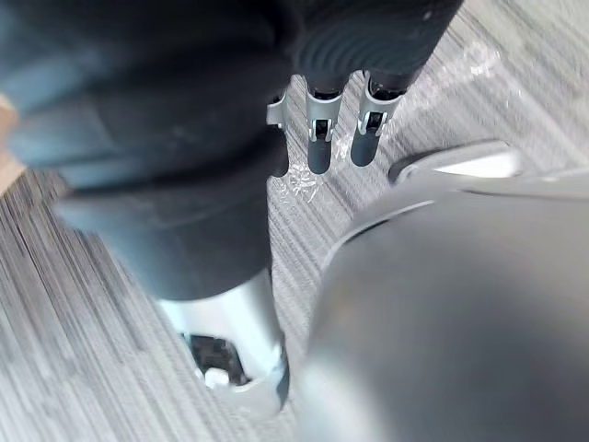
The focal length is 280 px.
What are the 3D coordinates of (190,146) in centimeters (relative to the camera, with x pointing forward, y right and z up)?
(4.4, -1.5, 1.3)

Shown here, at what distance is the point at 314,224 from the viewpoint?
588 mm

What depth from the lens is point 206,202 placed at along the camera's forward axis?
0.156ft

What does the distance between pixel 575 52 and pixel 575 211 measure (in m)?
0.587

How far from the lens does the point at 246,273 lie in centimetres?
6.0

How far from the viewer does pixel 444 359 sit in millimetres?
101

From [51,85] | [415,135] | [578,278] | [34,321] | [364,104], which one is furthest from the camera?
[34,321]

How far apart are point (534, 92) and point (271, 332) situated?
0.670 meters

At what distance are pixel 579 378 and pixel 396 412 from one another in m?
0.062

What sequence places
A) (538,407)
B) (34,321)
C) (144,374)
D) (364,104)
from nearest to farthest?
1. (538,407)
2. (364,104)
3. (144,374)
4. (34,321)

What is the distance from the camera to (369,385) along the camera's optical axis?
10.4cm

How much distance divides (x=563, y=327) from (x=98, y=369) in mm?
928

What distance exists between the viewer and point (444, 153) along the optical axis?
523 mm

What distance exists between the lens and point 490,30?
51.8 cm

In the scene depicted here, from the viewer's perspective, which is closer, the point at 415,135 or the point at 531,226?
the point at 531,226

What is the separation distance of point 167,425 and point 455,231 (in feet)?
2.638

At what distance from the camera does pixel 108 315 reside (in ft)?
2.397

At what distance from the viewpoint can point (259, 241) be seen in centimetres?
6.1

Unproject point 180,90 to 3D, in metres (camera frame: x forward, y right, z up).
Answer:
(0.040, -0.015, 0.020)

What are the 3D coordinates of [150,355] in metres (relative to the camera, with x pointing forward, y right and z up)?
(0.686, -0.336, -0.309)

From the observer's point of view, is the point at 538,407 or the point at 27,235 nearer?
the point at 538,407

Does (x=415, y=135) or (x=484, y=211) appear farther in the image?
(x=415, y=135)
